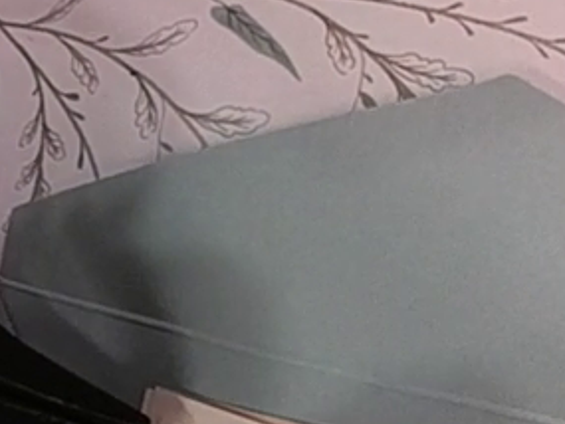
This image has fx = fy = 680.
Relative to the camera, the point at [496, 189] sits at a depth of 4.9 in.
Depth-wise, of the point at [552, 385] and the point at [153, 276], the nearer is the point at [552, 385].
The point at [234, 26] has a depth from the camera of 6.0 in.
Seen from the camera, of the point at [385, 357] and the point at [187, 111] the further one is the point at [187, 111].
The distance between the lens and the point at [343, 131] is 5.4 in.
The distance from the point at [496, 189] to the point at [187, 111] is 2.7 in.
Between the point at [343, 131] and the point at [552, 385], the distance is 2.5 in.
